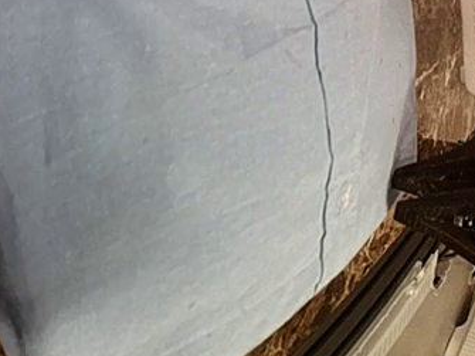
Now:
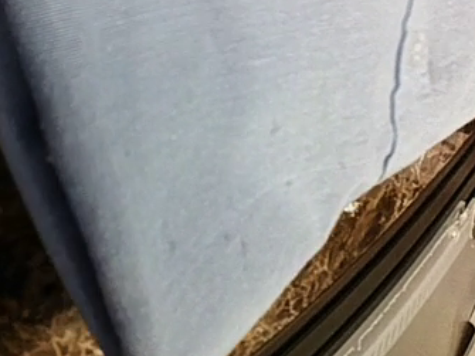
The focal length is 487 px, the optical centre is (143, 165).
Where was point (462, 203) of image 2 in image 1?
[419, 263]
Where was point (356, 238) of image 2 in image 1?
[307, 321]
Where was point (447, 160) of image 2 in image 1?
[398, 233]
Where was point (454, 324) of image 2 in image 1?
out of view
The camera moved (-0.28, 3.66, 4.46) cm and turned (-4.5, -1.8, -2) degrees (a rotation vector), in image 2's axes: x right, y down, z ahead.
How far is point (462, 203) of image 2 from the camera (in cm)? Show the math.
Match in image 1: (419, 263)
Lens distortion: too large to triangulate
Depth: about 35.0 cm
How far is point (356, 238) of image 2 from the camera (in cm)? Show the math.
Match in image 1: (307, 321)
Lens distortion: too large to triangulate
Depth: about 21.4 cm
